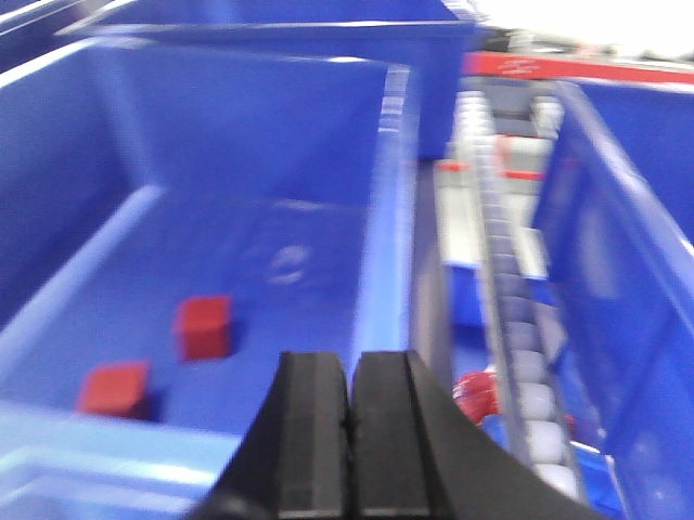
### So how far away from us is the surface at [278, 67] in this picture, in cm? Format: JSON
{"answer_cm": 55.5}

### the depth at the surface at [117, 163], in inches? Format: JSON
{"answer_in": 24.3}

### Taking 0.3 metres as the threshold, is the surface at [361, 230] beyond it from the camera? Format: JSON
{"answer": true}

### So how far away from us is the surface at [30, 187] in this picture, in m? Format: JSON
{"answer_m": 0.488}

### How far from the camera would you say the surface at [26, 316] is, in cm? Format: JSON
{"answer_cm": 45.8}

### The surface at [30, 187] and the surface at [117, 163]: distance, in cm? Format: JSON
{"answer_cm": 13.8}

